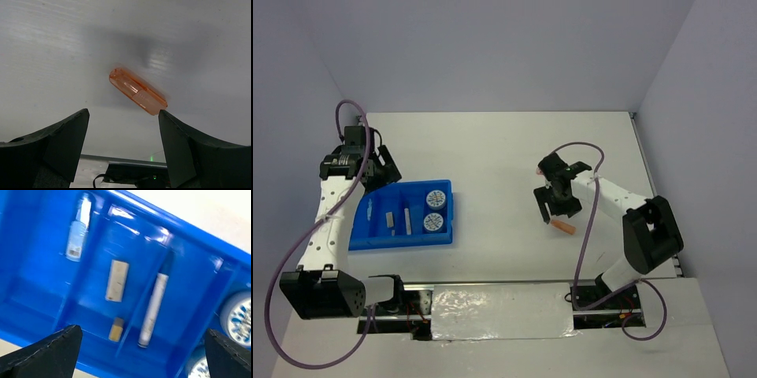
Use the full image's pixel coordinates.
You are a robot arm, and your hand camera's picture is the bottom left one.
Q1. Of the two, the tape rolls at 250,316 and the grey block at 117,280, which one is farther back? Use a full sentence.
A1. Between the tape rolls at 250,316 and the grey block at 117,280, the more distant from the lens is the grey block.

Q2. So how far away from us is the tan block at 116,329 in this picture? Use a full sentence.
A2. The photo places the tan block at 116,329 at a depth of 12.6 inches.

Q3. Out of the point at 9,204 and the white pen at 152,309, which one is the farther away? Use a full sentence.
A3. Of the point at 9,204 and the white pen at 152,309, the more remote from the camera is the white pen at 152,309.

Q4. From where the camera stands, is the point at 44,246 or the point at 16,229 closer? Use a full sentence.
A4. Measured from the camera, the closer of the point at 44,246 and the point at 16,229 is the point at 16,229.

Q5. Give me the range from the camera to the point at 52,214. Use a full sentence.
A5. The distance between the lens and the point at 52,214 is 12.8 inches.

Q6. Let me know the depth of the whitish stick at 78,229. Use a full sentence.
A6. The distance between the camera and the whitish stick at 78,229 comes out to 12.3 inches.

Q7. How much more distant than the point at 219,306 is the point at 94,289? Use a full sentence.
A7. Relative to the point at 219,306, the point at 94,289 is further back by 2.0 inches.

